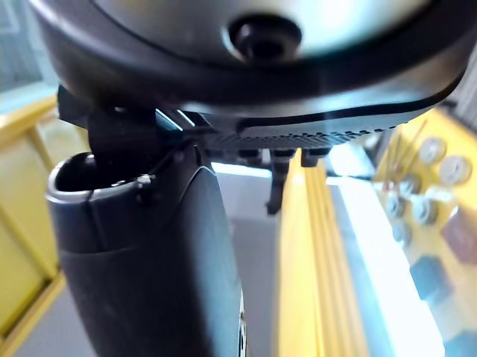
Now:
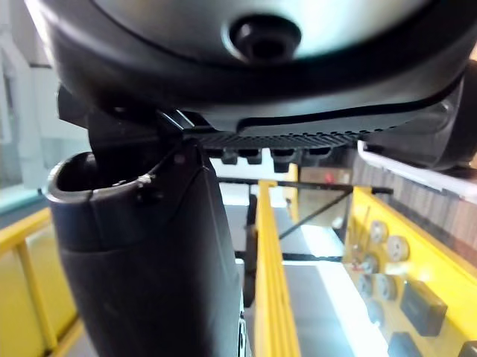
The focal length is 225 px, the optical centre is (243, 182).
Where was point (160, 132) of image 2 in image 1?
on the gripper
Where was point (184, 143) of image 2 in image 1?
on the gripper
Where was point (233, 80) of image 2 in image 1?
on the gripper
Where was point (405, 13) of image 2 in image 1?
on the gripper
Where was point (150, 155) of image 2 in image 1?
on the gripper
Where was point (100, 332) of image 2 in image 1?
on the gripper
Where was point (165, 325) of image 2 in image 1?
on the gripper
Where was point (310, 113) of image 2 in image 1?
on the gripper
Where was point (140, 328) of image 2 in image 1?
on the gripper
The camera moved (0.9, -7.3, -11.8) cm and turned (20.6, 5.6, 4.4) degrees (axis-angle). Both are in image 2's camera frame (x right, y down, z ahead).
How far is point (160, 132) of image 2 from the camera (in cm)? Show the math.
Same point in image 1: it moves with the camera, so can't triangulate
Estimated depth ≈ 6.2 cm
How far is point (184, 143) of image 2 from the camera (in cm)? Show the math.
Same point in image 1: it moves with the camera, so can't triangulate
Estimated depth ≈ 6.8 cm
